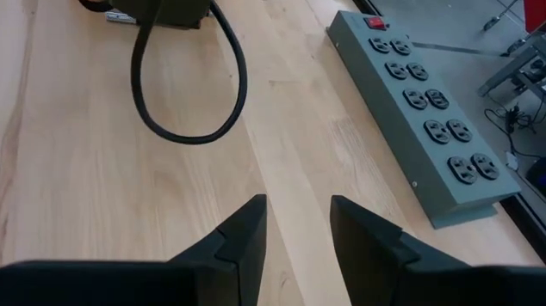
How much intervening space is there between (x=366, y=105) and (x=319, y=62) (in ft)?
0.296

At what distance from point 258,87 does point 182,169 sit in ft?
0.462

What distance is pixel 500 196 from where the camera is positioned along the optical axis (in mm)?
297

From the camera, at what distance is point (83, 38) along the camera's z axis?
28.8cm

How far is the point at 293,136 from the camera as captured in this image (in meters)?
0.303

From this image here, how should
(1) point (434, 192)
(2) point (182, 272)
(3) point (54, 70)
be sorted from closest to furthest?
1. (2) point (182, 272)
2. (3) point (54, 70)
3. (1) point (434, 192)

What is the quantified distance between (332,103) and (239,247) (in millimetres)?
313

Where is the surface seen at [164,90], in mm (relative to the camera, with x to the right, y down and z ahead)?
(-109, -63, 283)

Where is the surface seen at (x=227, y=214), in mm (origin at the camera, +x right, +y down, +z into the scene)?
(-38, 51, 233)

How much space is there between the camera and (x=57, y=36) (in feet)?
0.917

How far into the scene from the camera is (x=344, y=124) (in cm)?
33.8

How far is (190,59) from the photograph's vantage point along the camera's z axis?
1.048 feet

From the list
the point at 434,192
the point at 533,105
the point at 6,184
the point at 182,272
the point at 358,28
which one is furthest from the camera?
the point at 533,105

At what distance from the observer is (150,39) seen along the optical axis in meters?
0.318

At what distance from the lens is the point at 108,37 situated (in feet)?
0.984

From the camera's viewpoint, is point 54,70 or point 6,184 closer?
point 6,184

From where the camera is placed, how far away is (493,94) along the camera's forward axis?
2348 mm

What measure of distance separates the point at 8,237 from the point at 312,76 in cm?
33.2

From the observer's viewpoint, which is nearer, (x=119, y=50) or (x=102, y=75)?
(x=102, y=75)

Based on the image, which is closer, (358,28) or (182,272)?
(182,272)

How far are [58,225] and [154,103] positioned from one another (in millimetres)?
131

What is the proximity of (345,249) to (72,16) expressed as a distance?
365 mm

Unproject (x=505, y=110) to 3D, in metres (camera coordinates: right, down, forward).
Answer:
(1.916, -0.351, 2.272)
